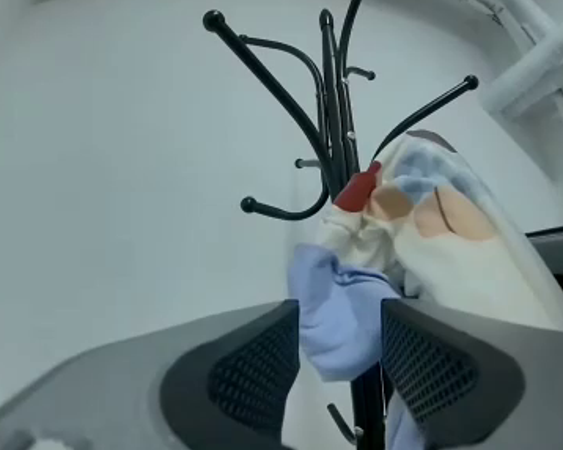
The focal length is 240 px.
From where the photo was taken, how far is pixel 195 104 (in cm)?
75.0

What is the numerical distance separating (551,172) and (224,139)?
6.072 ft

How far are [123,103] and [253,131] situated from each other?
496 millimetres

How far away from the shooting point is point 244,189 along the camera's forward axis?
70.9 cm

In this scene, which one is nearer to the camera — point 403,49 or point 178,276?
point 178,276

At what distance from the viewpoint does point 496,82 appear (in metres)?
0.767

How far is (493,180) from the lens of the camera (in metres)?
0.809

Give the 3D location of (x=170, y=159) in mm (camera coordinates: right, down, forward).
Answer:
(-348, -190, 708)

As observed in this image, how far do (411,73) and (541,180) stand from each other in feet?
3.439

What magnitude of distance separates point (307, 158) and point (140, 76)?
0.711 m

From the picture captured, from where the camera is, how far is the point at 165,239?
0.666 metres

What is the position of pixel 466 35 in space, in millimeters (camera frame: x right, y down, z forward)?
(1283, -1363, 1027)

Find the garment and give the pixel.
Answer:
(340, 315)

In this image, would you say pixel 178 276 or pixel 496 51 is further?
pixel 496 51

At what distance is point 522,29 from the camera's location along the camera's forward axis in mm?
621

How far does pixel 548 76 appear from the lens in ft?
1.808

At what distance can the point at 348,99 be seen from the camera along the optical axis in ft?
0.945
